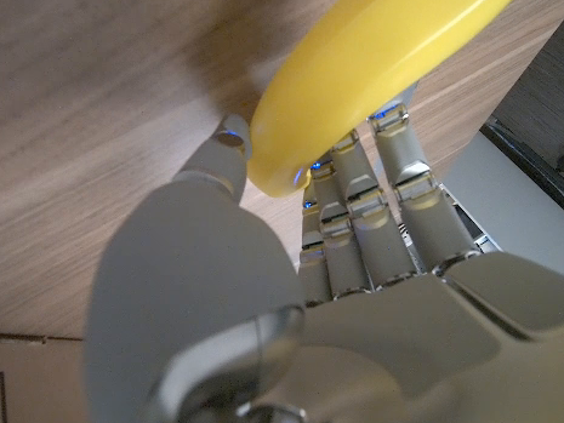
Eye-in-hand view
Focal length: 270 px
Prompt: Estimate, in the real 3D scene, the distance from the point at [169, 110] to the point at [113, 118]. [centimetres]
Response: The Euclidean distance from the point at [169, 110] to the point at [113, 118] measures 2.5 centimetres.

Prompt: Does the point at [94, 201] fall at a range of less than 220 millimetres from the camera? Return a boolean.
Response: True

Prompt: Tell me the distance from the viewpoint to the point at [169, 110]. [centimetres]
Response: The point at [169, 110] lies at roughly 13.9 centimetres from the camera.

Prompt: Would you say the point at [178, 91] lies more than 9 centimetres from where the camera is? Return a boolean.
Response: True

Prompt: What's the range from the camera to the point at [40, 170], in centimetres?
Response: In this image, the depth of the point at [40, 170] is roughly 12.8 centimetres.

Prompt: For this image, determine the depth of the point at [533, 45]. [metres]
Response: Looking through the camera, the point at [533, 45] is about 0.298 metres away.

